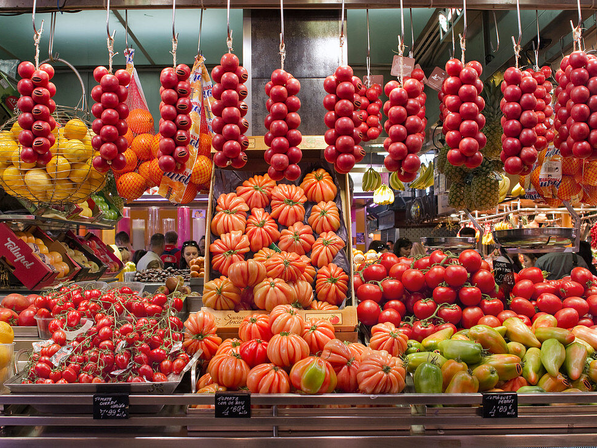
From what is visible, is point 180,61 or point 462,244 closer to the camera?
point 462,244

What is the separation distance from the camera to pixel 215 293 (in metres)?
2.44

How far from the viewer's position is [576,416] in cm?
166

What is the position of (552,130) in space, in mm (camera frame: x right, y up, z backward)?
(1667, 613, -2871)

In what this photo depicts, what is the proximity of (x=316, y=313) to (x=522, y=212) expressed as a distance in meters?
5.85

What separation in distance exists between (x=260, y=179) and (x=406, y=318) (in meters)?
1.26

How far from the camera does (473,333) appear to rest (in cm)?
207

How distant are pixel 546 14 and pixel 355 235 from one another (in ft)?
31.1

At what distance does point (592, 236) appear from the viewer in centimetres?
1234

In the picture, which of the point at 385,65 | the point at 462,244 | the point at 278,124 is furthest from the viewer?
the point at 385,65

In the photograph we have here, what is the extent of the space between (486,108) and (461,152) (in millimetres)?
1599

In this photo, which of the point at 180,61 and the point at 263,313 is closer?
the point at 263,313

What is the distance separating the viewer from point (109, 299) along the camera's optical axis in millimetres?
2494

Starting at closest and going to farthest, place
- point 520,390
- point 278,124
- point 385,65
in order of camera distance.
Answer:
1. point 520,390
2. point 278,124
3. point 385,65

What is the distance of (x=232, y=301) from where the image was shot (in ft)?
8.03

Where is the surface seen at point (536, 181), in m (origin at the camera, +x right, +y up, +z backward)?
(1.63, 0.29, -3.01)

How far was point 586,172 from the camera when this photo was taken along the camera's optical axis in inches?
114

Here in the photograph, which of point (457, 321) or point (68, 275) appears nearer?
point (457, 321)

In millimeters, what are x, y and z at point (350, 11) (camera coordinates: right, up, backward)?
(651, 2650, -5529)

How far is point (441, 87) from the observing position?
2787 mm

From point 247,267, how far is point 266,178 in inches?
30.7

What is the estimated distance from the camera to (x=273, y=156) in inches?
88.9

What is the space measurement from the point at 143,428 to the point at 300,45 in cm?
284
